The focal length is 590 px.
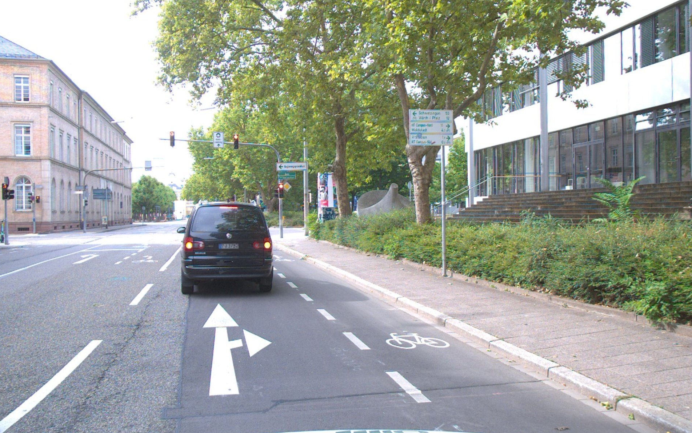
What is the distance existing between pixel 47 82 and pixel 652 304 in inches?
2045

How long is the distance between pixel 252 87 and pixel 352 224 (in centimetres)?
1334

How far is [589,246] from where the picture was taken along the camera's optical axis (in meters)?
8.36

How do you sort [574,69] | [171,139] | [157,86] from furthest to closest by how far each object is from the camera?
[171,139], [157,86], [574,69]

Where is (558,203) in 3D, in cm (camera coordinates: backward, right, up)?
(-2260, 820, 48)

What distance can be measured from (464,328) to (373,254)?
11289mm

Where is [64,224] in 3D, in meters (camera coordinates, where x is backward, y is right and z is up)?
(-53.84, -25.65, -0.71)

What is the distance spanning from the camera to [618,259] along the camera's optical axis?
25.1 feet

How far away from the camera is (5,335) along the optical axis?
756cm

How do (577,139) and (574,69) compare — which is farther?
(577,139)

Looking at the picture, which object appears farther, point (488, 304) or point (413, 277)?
point (413, 277)

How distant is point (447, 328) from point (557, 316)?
4.90ft

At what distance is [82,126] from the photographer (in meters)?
61.0

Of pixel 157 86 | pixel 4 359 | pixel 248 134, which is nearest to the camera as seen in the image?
pixel 4 359

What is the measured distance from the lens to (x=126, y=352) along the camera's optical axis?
659cm

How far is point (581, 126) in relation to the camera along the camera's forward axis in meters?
29.9

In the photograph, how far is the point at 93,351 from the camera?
262 inches

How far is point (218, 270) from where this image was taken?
10.4 metres

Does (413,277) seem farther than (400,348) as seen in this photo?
Yes

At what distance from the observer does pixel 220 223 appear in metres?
10.8

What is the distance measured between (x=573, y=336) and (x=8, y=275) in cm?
1402

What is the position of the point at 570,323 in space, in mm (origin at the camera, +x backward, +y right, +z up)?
(-7515, 2875, -1309)

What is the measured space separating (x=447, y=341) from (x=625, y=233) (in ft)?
10.5
